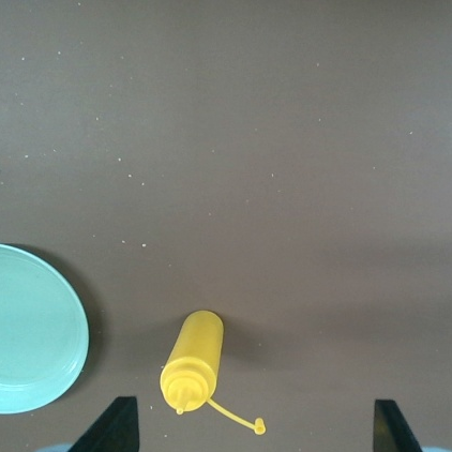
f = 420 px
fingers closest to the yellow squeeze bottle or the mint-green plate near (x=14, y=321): the yellow squeeze bottle
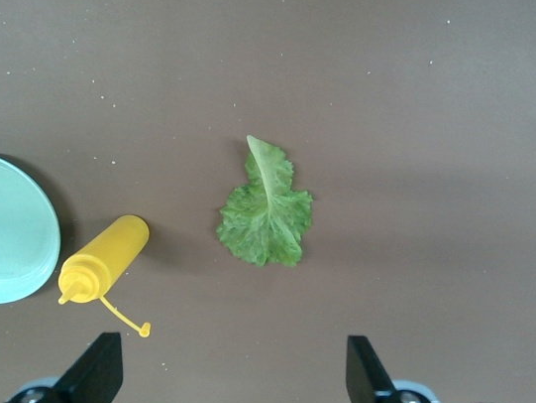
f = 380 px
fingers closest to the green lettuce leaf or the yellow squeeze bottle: the yellow squeeze bottle
